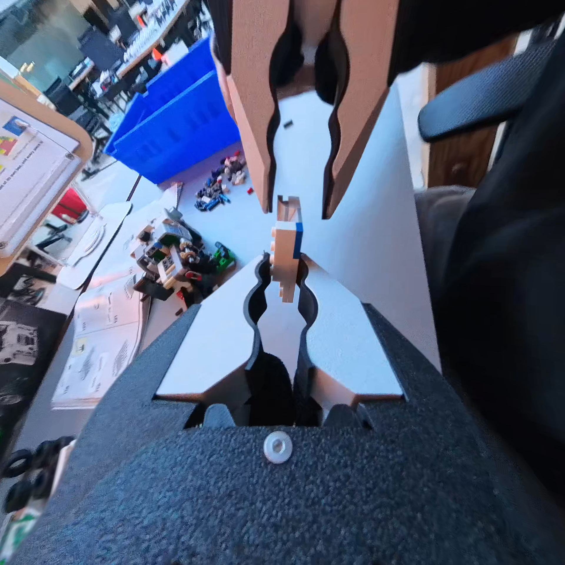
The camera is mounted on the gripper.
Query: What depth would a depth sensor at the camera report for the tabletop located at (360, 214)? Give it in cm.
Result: It's roughly 24.0 centimetres from the lens.
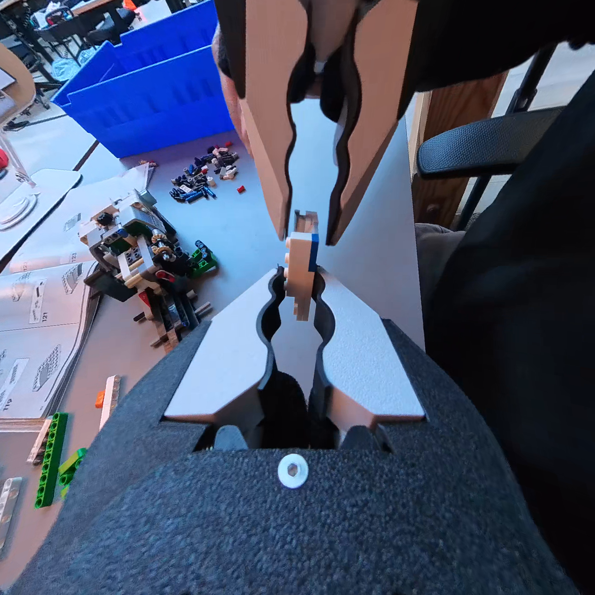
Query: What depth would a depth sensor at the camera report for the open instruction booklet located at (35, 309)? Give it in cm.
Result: It's roughly 29.7 centimetres from the lens.
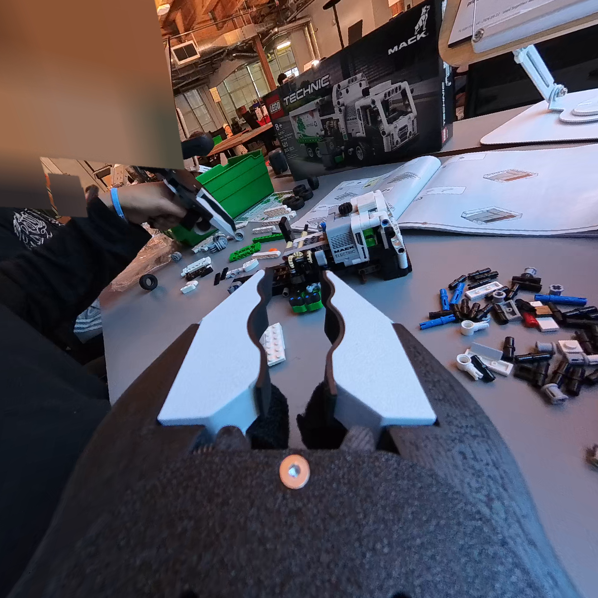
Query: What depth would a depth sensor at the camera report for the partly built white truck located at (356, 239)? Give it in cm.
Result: It's roughly 22.5 centimetres from the lens.
